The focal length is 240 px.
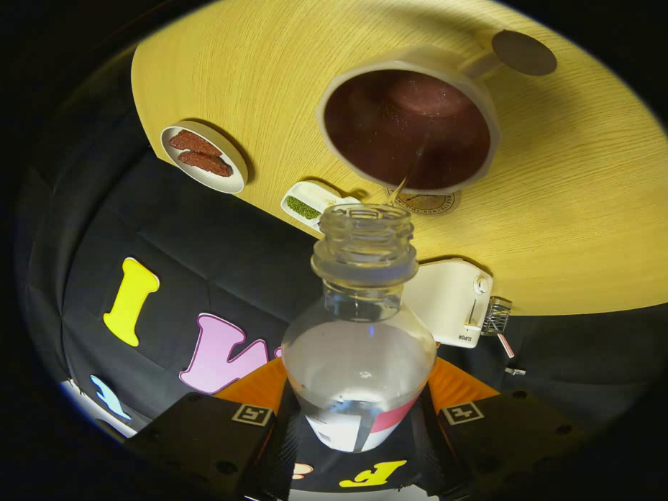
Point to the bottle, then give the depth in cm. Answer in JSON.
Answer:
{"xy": [359, 333], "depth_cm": 7.7}

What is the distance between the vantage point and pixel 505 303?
44.5cm

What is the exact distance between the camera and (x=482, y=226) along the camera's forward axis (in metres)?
0.264

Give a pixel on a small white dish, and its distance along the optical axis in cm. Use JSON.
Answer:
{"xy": [311, 203], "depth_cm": 38.0}

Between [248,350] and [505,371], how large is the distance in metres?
1.049

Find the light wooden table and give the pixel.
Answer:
(598, 203)

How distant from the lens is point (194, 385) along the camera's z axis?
19.58 inches

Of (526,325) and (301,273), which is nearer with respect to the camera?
(301,273)

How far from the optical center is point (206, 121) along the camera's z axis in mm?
250

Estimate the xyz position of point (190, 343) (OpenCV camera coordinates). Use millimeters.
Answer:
(-415, 292, 523)

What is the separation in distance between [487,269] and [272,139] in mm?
425

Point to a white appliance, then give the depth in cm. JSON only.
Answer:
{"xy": [450, 302], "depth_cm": 31.6}

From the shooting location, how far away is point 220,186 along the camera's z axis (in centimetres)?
41.5

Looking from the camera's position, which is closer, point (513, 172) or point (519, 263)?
point (513, 172)

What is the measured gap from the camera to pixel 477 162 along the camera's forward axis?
0.322 feet

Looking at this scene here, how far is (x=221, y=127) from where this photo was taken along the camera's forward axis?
0.260 metres

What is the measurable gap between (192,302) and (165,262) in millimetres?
155

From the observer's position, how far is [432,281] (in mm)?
375

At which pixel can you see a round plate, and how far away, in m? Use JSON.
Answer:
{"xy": [204, 160], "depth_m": 0.330}

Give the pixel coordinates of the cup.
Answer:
(409,129)

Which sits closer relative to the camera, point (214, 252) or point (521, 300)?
point (521, 300)

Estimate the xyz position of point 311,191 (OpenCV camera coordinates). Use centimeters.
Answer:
(-3.5, -10.2, 34.5)

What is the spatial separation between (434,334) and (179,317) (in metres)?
0.631
